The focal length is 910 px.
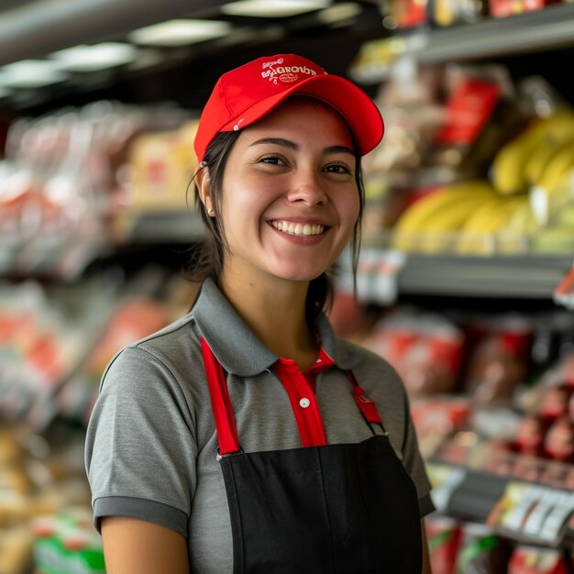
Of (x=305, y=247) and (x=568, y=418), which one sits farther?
(x=568, y=418)

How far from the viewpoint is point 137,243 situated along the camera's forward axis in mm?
3162

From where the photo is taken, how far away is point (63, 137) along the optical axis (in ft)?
11.4

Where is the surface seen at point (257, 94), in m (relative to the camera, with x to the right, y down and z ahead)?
(-0.04, -0.26, 1.24)

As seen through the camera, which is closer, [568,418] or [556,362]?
[568,418]

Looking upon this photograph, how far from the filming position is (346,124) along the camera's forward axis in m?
1.35

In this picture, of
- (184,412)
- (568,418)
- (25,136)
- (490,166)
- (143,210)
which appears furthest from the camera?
(25,136)

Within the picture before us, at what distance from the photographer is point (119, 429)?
3.78 ft

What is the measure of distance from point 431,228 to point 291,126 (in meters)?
1.00

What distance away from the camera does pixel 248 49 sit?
308 centimetres

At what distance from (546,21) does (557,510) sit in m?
0.95

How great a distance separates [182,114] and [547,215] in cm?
169

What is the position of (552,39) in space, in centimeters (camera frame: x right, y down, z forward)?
(52, -49, 180)

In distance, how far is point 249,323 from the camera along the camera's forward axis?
1368mm

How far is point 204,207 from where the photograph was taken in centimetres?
142

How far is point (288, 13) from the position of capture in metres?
2.59

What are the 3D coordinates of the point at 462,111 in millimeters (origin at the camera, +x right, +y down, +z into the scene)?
(444, -444, 2309)

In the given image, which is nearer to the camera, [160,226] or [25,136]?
[160,226]

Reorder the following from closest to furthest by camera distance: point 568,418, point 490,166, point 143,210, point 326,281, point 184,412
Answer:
point 184,412 < point 326,281 < point 568,418 < point 490,166 < point 143,210

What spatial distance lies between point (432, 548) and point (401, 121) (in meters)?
1.07

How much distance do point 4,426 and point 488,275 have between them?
220cm

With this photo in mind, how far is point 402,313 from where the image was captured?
275 cm

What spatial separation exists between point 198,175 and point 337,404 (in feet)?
1.30
